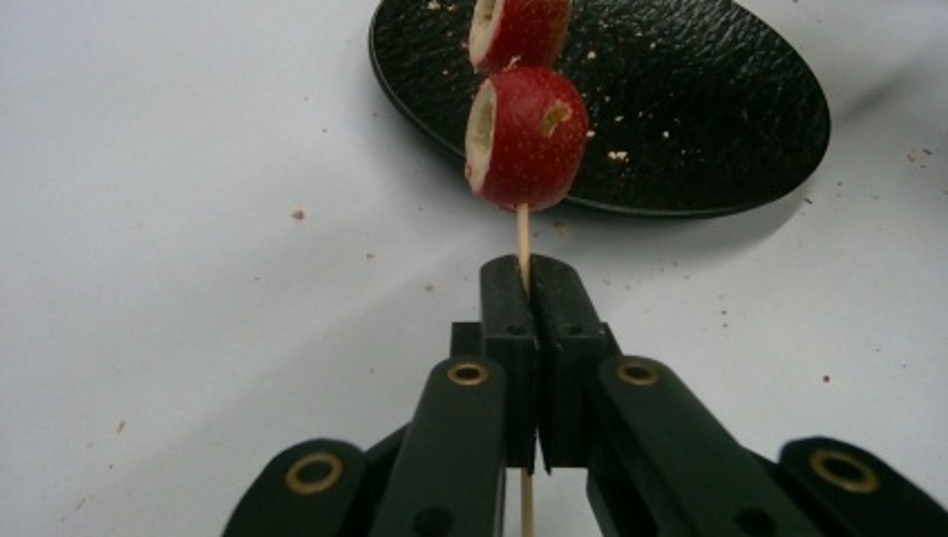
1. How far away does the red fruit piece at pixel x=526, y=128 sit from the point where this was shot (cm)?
9.5
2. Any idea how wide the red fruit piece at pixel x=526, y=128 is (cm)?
2.7
